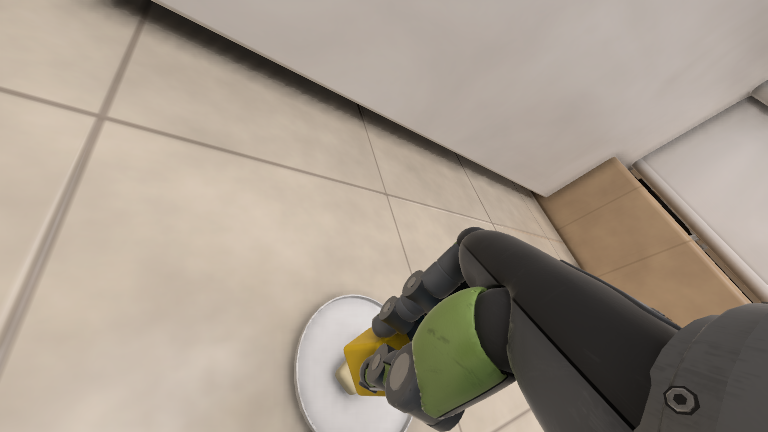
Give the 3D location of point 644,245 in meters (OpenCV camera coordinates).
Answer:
(0.890, 0.101, 0.947)

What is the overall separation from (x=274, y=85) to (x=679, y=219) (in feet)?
5.075

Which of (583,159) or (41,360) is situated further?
(583,159)

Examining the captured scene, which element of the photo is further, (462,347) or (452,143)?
(452,143)

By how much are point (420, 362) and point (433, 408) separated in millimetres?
15

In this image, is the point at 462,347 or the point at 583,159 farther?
the point at 583,159

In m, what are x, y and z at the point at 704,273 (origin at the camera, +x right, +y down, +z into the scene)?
(0.966, 0.173, 0.835)

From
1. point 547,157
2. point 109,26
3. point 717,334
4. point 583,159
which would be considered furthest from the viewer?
point 583,159

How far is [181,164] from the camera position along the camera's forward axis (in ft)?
1.052

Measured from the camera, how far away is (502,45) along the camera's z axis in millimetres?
560

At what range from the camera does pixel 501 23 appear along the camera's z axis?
52.2 cm

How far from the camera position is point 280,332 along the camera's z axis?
0.937 feet

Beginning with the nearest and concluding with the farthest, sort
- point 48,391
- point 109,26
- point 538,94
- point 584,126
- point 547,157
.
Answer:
point 48,391 → point 109,26 → point 538,94 → point 584,126 → point 547,157

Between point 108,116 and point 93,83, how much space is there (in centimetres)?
5.0

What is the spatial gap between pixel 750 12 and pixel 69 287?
50.63 inches

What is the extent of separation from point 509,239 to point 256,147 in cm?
39.5

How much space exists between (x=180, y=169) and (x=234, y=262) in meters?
0.128

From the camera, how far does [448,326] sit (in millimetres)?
86

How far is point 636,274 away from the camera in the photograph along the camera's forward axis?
0.951m

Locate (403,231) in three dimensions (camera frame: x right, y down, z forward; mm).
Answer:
(36, 29, 512)

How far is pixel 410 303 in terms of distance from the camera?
0.146m

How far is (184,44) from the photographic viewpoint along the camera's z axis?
43.3 cm

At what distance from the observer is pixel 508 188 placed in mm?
1096
